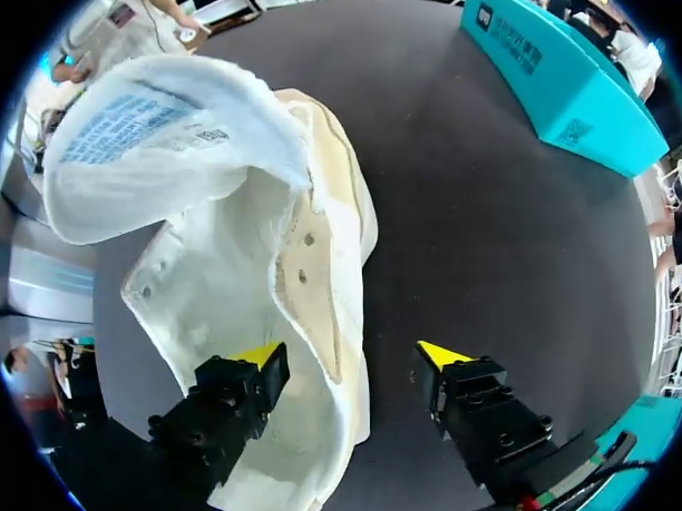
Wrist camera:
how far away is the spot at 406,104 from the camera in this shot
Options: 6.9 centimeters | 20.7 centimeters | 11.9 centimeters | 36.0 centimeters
20.7 centimeters
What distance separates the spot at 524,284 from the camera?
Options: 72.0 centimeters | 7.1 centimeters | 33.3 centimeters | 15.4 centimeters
15.4 centimeters
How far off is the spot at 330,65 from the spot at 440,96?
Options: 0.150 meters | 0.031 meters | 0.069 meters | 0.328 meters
0.150 meters
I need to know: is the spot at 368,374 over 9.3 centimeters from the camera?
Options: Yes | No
Yes
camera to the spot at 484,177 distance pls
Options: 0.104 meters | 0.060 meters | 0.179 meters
0.179 meters
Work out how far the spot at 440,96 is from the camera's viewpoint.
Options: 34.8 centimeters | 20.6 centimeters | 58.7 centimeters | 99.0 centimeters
20.6 centimeters
